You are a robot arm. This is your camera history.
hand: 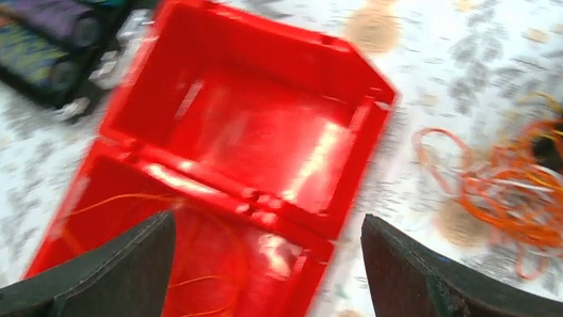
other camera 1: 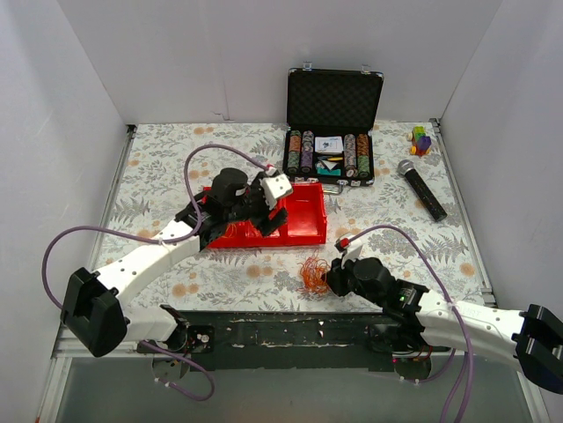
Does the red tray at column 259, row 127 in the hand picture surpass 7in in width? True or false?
false

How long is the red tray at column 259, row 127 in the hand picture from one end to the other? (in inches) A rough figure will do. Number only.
7

